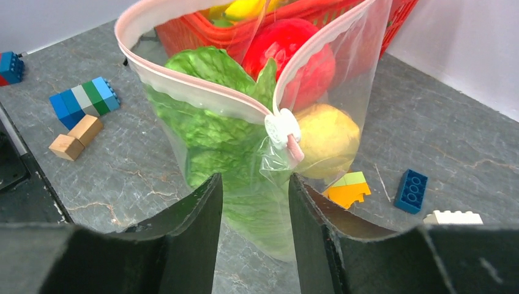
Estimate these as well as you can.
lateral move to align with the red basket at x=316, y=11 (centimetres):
6.6 to the right
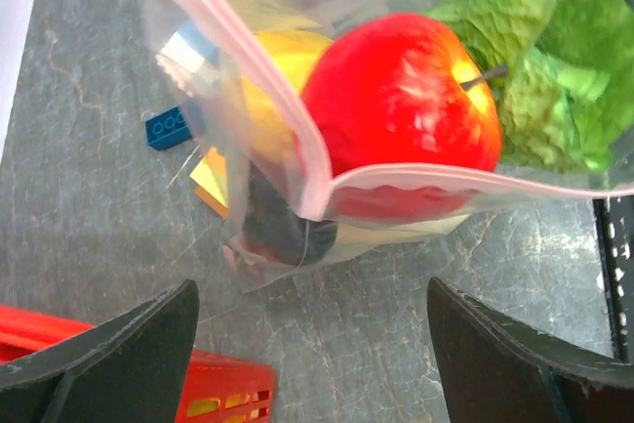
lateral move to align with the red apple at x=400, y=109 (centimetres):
3.0 to the right
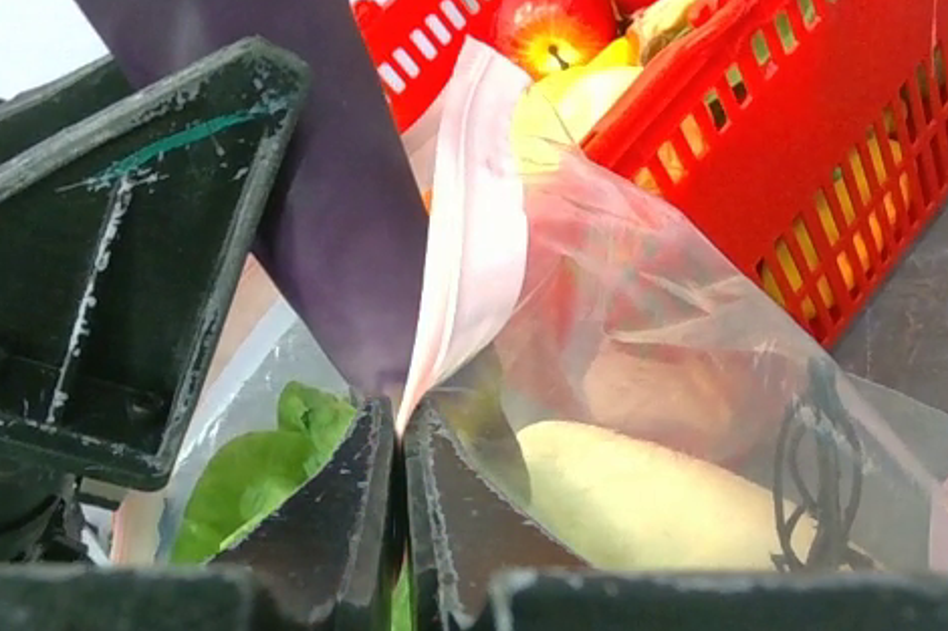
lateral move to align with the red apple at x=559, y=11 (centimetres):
9.2 to the right
